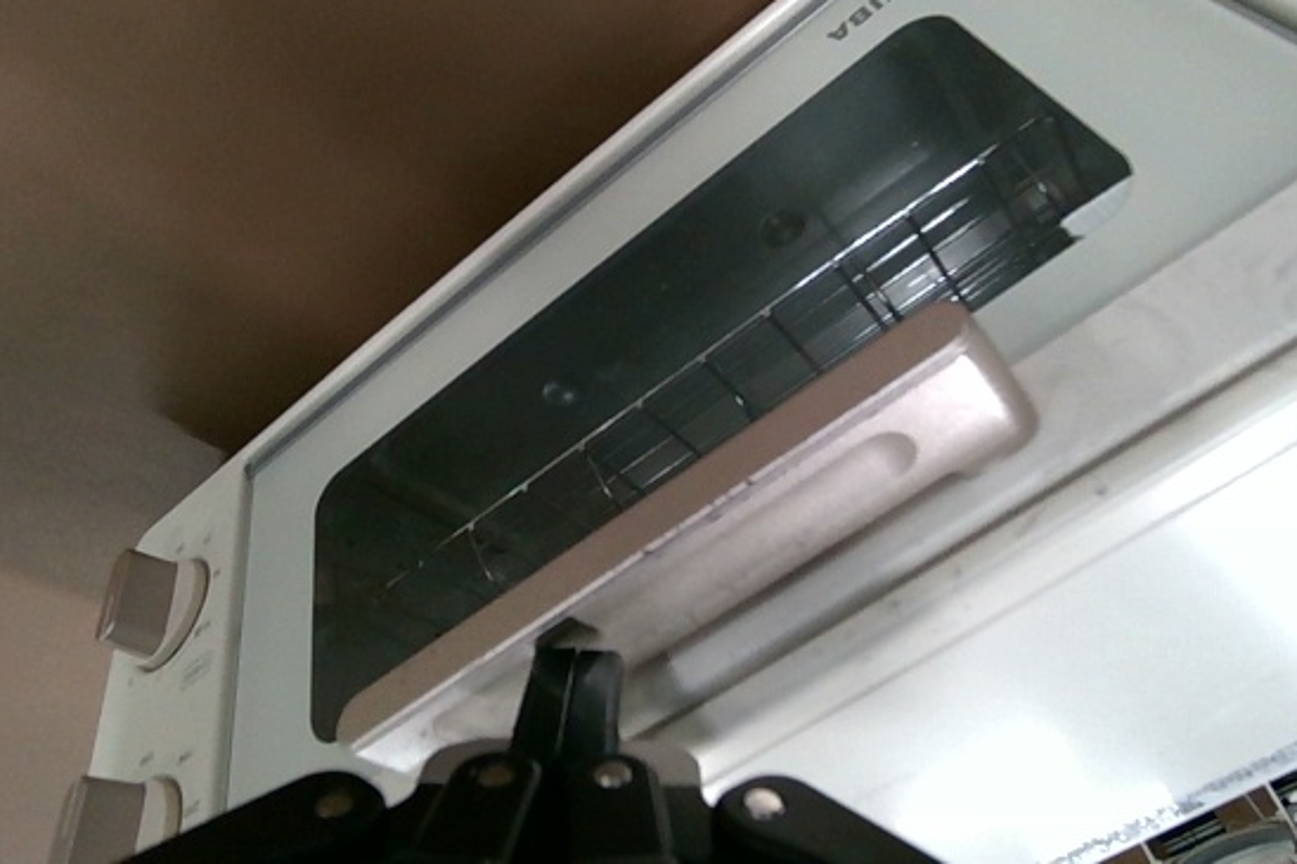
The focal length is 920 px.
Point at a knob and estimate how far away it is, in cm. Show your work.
Location: (155, 595)
Endpoints: (137, 656), (165, 558)
Size in the image = sqrt((165 - 137)**2 + (656 - 558)**2) = 102 px
Actual size ~ 3.2 cm
Depth = focal length * actual size / size in the image = 920 * 3.2 / 102 = 28.9 cm
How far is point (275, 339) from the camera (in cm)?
32.7
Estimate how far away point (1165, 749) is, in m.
0.21
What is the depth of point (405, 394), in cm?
28.0
